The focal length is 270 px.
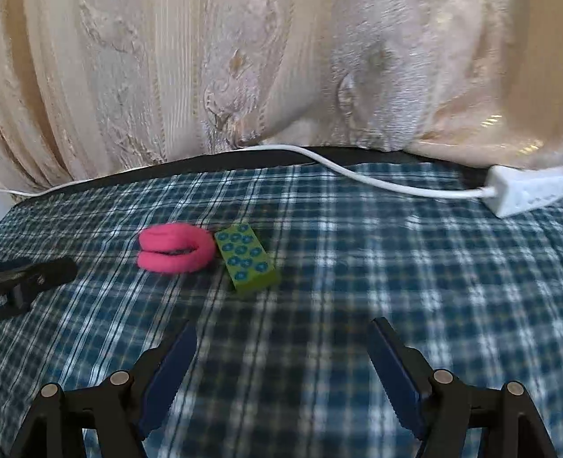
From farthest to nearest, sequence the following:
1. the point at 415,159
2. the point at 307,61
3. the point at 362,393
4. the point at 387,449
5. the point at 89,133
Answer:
1. the point at 89,133
2. the point at 415,159
3. the point at 307,61
4. the point at 362,393
5. the point at 387,449

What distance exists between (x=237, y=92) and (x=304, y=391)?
295mm

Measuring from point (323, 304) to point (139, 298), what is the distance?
0.482 ft

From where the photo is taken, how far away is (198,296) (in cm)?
19.4

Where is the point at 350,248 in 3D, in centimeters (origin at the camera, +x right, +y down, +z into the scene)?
(5.4, 1.5, 20.9)

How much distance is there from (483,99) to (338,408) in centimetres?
34.2

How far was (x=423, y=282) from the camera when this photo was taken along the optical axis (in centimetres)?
17.5

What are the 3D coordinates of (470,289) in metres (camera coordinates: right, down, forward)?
(0.138, 0.042, 0.162)

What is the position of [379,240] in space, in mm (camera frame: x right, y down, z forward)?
(79, 8, 211)

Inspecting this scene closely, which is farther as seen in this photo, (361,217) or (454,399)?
(361,217)

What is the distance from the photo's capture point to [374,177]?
0.915ft

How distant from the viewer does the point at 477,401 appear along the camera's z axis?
0.175 ft

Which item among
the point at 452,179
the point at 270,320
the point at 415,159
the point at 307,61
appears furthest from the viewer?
the point at 415,159

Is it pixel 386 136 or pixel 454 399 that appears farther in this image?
pixel 386 136

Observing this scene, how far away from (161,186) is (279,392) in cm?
28.5

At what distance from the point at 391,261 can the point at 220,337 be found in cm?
13.4

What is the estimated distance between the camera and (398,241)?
207 mm

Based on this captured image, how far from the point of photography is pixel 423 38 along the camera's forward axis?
16.0 centimetres

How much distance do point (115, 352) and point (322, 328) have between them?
0.501 ft

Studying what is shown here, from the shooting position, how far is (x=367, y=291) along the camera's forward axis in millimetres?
178

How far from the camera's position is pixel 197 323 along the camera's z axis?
17.6 centimetres

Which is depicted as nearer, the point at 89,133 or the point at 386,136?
the point at 386,136

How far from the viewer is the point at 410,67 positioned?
0.599 feet
